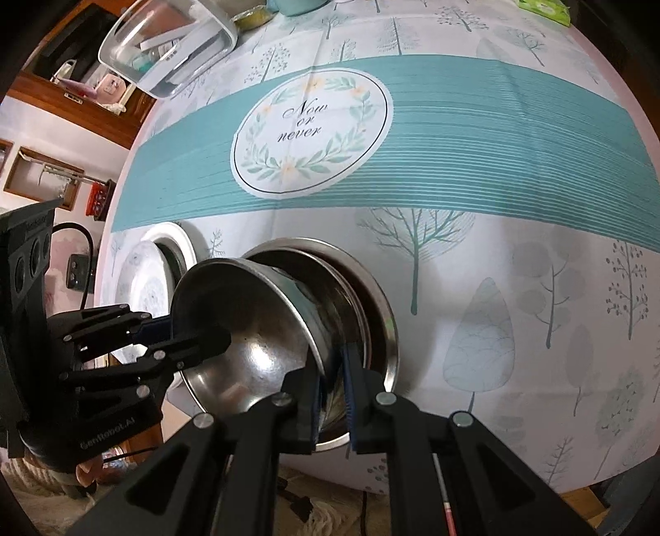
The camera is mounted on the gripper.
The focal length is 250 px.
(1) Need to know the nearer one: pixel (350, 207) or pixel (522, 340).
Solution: pixel (522, 340)
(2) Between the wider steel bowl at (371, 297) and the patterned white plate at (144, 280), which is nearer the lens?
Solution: the wider steel bowl
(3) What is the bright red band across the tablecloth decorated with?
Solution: The band is teal rather than red, and it has thin stripes and an oval design with lettering.
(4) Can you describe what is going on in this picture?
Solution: A black gripper is reaching over a table, with its jaws at a group of shiny metal bowls. White dishes sit beside the bowls, and a clear plastic container is near the far edge. Wooden furniture and a pale wall are visible off to the left.
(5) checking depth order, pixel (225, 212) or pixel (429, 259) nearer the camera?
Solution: pixel (429, 259)
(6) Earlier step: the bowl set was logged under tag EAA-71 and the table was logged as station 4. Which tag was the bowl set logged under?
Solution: EAA-71
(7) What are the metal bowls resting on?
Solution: The printed tablecloth
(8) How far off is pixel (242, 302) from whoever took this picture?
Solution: 147 mm
